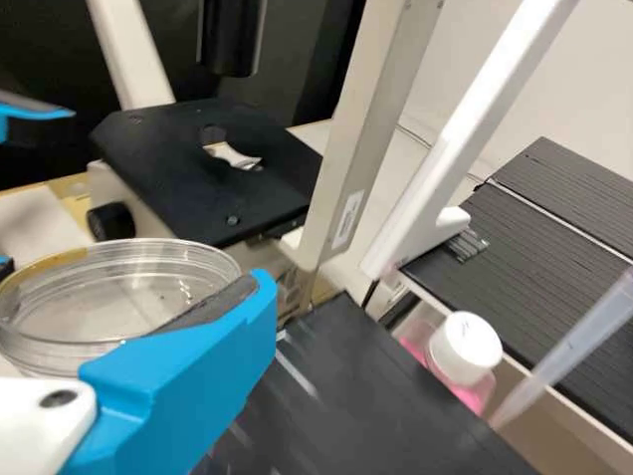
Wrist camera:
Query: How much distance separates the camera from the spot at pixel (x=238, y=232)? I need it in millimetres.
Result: The distance from the camera to the spot at pixel (x=238, y=232) is 351 millimetres.
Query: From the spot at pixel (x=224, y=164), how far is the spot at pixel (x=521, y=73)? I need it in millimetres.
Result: The spot at pixel (x=224, y=164) and the spot at pixel (x=521, y=73) are 259 millimetres apart.
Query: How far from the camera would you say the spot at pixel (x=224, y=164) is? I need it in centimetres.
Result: The spot at pixel (x=224, y=164) is at a depth of 42.4 centimetres.
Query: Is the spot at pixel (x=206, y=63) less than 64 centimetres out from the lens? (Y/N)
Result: Y
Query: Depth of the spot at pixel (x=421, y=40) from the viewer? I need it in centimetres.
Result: The estimated depth of the spot at pixel (x=421, y=40) from the camera is 27.2 centimetres.
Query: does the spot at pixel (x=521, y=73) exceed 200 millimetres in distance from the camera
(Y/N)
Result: Y
